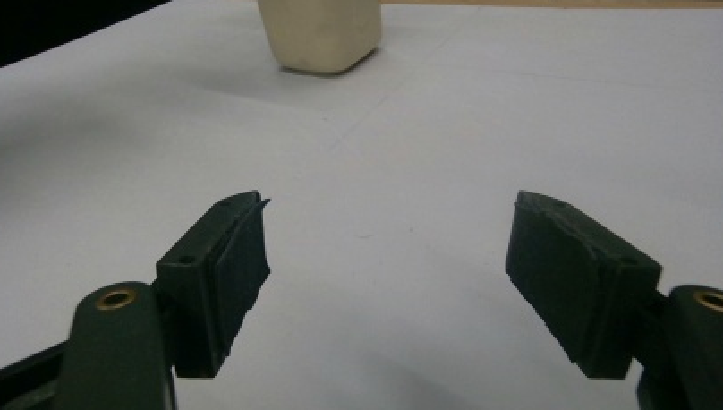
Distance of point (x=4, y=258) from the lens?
20.2 cm
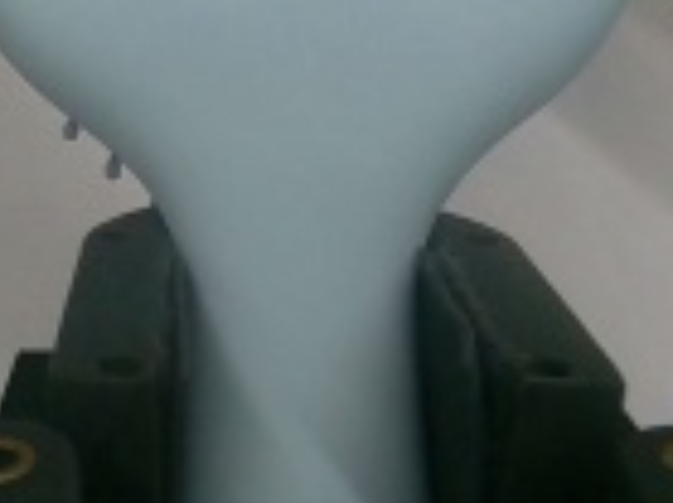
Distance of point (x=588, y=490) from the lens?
7.9 cm
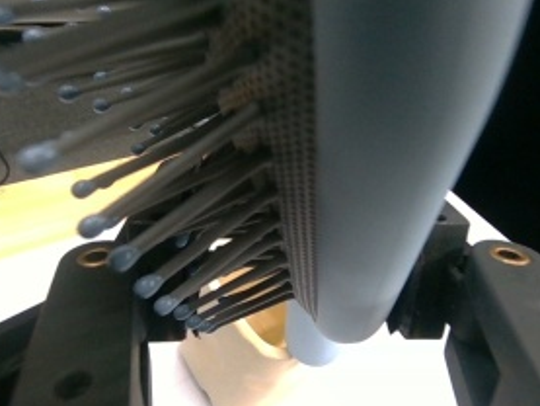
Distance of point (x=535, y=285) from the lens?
7.2 cm
